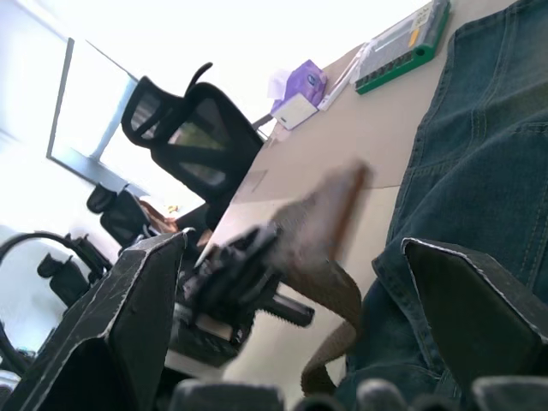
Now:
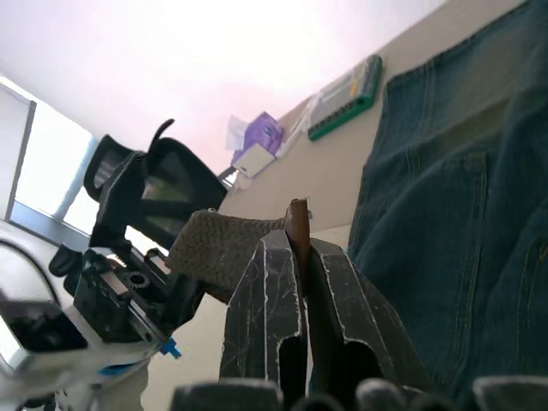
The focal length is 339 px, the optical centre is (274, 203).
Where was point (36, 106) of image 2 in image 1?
[74, 43]
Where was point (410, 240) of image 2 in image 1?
[469, 209]
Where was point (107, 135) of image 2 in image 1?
[145, 77]
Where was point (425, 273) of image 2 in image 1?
[483, 246]
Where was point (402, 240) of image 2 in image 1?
[460, 208]
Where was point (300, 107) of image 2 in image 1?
[348, 56]
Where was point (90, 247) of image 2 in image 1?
moved
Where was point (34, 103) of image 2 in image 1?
[72, 40]
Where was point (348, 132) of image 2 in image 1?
[401, 86]
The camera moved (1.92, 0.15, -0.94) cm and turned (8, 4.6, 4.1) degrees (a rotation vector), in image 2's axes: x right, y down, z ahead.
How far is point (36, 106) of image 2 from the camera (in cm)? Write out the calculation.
Same point in image 1: (74, 43)
Lens distortion: small
Without the rotation = (74, 43) rotated by (-8, -4.6, -4.1) degrees = (38, 106)
Shift in x = 38 - 36 = 2 px, too small to triangulate
Estimated depth ~ 141.0 cm
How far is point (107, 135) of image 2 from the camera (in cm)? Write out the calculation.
Same point in image 1: (145, 77)
Lens distortion: small
Without the rotation = (145, 77) rotated by (-8, -4.6, -4.1) degrees = (112, 135)
Shift in x = 112 - 107 = 5 px, too small to triangulate
Estimated depth ~ 97.1 cm
